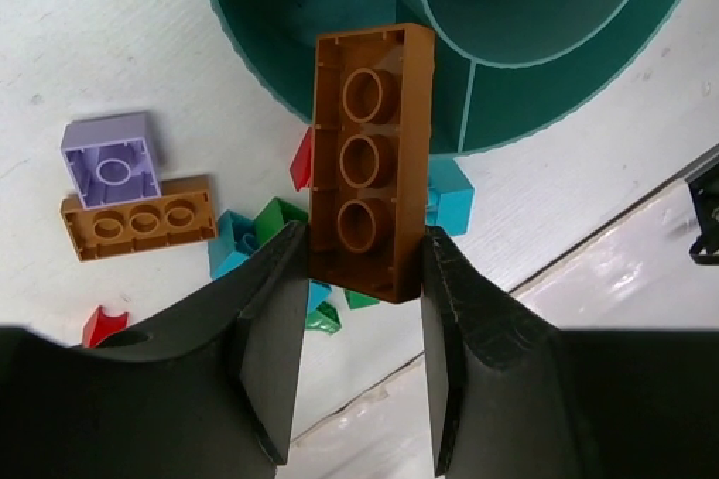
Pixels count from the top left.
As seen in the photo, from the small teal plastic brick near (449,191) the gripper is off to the left.
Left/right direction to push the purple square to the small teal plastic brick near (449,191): right.
